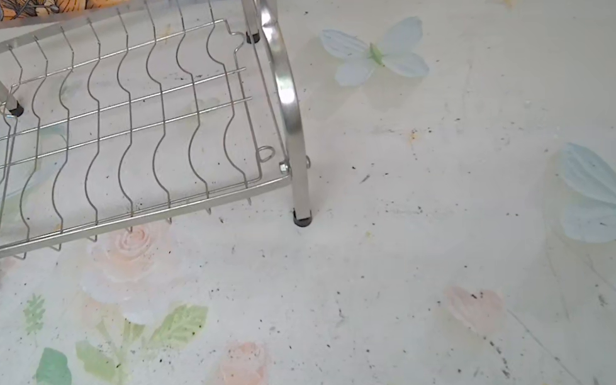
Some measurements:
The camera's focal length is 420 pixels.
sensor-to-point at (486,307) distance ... 35.9 cm
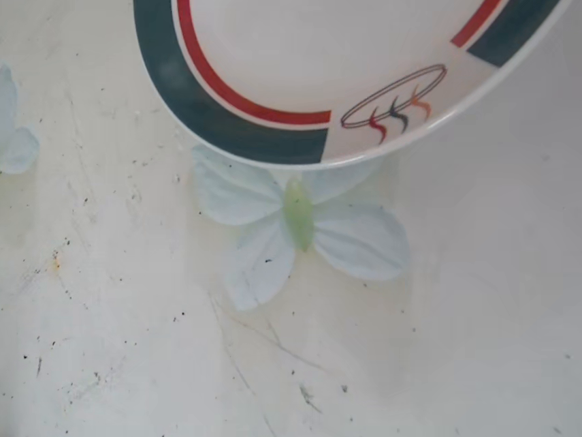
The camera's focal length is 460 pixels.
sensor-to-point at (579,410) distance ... 16.8 cm
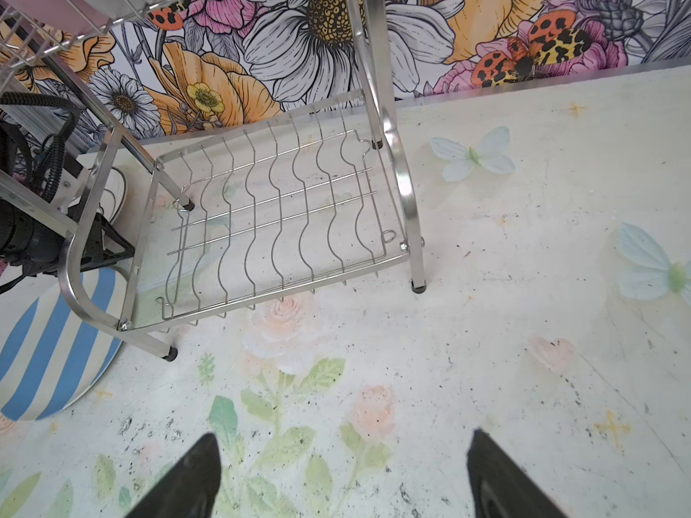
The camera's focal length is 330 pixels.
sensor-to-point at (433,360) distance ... 32.5 cm
